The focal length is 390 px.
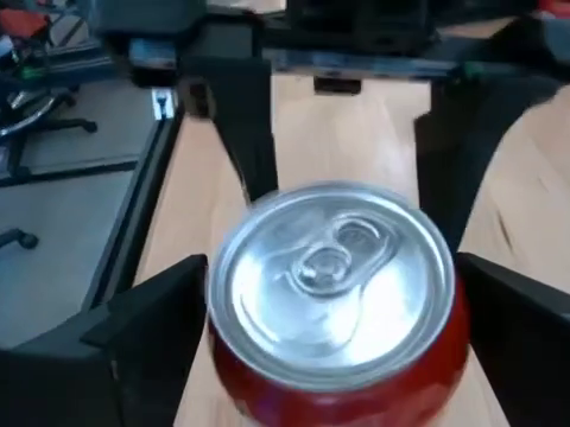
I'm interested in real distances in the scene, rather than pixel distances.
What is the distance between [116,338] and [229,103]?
8.4 cm

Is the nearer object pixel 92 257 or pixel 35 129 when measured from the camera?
pixel 92 257

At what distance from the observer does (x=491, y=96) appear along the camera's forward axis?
13.7 centimetres

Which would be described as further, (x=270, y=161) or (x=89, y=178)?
(x=89, y=178)

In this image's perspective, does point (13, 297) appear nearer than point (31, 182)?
Yes

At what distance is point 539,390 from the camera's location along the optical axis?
7.4 cm

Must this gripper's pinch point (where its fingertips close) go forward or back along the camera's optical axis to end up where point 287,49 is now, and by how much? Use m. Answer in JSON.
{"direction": "forward", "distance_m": 0.024}

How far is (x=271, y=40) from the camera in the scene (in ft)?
0.426

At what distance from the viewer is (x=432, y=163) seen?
0.167 m

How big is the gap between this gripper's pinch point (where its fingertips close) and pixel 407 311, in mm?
35

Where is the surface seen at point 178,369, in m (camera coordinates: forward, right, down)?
(0.087, -0.024, 0.035)

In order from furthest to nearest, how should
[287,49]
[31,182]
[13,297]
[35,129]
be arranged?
[35,129] → [31,182] → [13,297] → [287,49]

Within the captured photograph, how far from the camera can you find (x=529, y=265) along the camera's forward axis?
0.684ft

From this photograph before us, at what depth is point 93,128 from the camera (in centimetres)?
191.9

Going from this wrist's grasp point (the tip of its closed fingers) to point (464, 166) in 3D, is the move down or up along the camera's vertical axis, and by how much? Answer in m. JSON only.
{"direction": "up", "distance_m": 0.036}

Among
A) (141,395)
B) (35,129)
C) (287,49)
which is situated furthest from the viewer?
(35,129)

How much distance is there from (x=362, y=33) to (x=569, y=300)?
0.339ft

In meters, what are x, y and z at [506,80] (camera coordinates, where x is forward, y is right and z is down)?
(0.134, 0.079, -0.047)

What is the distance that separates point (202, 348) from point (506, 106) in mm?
183

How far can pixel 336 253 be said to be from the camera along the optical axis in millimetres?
84

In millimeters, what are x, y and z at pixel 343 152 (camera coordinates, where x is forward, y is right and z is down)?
(301, 46, -48)

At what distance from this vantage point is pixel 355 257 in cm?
8.3

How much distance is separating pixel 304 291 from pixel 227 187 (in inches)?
8.83

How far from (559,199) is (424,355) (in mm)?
219

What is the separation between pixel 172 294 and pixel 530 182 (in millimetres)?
251

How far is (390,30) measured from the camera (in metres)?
0.132

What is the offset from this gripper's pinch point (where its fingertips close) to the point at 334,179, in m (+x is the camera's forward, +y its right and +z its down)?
(0.172, 0.023, -0.043)
